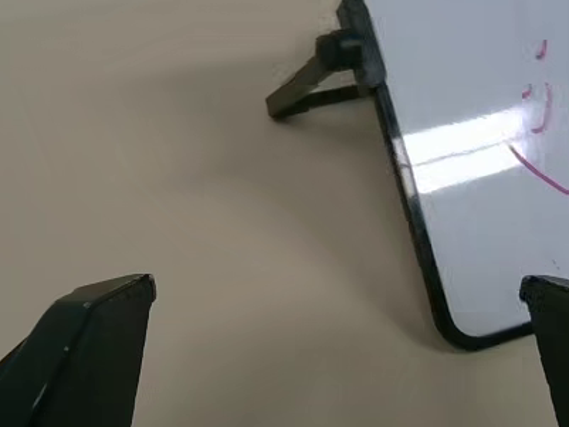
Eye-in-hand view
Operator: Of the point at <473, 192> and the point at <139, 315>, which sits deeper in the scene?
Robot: Between the point at <473, 192> and the point at <139, 315>, the more distant from the lens is the point at <473, 192>.
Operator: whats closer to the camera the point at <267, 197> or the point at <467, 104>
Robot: Depth-wise, of the point at <267, 197> and the point at <467, 104>, the nearer is the point at <467, 104>.
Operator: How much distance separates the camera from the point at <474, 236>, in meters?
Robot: The distance from the camera to the point at <474, 236> is 0.19 m.
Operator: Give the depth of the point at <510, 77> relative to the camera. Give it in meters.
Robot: The point at <510, 77> lies at roughly 0.20 m from the camera.
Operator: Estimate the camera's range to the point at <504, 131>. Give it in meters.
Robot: From the lens, the point at <504, 131> is about 0.20 m away.
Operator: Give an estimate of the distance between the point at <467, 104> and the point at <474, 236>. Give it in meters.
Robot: Taking depth into account, the point at <467, 104> and the point at <474, 236> are 0.05 m apart.
